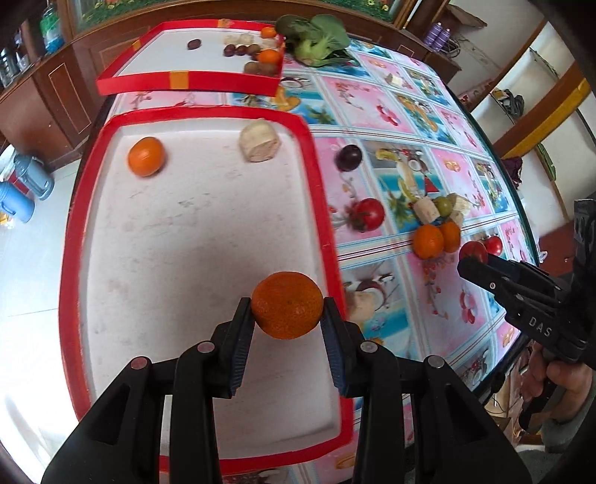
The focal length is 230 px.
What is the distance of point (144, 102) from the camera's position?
206 mm

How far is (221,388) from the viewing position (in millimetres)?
64

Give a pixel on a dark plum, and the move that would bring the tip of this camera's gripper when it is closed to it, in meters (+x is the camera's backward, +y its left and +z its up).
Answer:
(348, 157), offset (-0.085, -0.064, 0.123)

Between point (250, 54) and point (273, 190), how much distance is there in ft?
0.87

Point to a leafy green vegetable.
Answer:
(317, 39)

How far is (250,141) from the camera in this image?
18.1 centimetres

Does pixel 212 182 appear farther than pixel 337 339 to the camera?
Yes

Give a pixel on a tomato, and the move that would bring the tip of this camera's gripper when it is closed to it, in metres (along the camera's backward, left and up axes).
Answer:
(369,213), offset (-0.062, -0.073, 0.062)

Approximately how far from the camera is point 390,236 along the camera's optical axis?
0.716ft

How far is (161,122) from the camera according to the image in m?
0.18

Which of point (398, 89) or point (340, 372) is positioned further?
point (398, 89)

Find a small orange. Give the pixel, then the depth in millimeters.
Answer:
(146, 156), 151 millimeters

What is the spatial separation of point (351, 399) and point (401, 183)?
0.24 m

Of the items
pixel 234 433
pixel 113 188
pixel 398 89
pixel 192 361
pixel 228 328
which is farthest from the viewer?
pixel 398 89

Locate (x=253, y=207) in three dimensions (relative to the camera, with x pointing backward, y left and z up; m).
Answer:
(-0.190, 0.028, 0.031)

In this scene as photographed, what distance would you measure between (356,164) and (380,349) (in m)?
0.19

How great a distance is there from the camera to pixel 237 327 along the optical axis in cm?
9.0

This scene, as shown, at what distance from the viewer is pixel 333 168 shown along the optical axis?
0.23 metres

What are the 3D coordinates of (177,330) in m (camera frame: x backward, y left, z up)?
(-0.144, 0.079, -0.062)

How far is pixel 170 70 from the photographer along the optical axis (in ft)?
0.76

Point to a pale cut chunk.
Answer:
[260, 140]

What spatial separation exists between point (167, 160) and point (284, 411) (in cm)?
23.8
